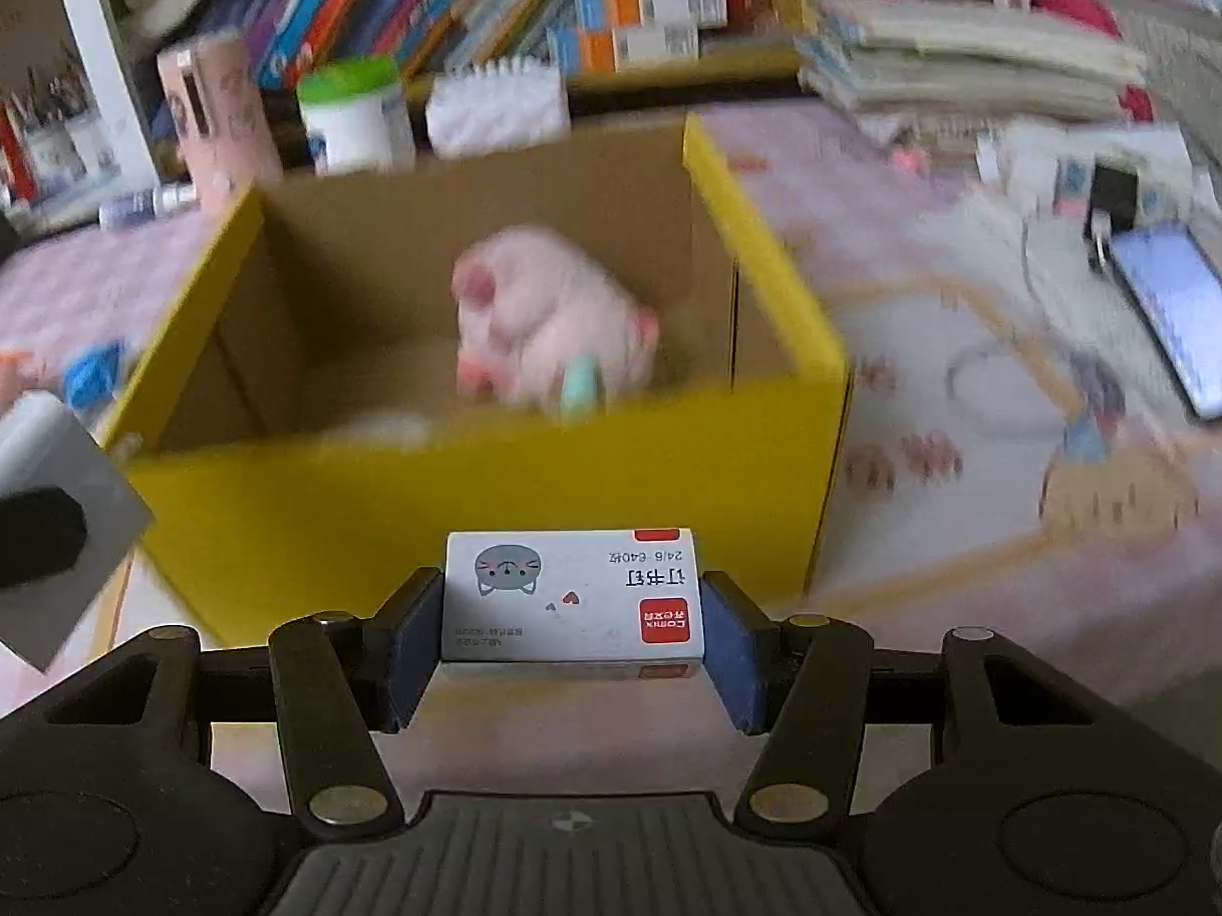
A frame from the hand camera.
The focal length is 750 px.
Query: Suppose a camera move to centre the yellow box located at (312, 319) is too large. Which side of centre will the yellow box located at (312, 319) end up on, right or left? Answer in JSON.
Result: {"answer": "right"}
Query: If the robot kept only the right half of the image, would the part of the yellow box located at (312, 319) still be visible? Answer in JSON.
Result: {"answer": "no"}
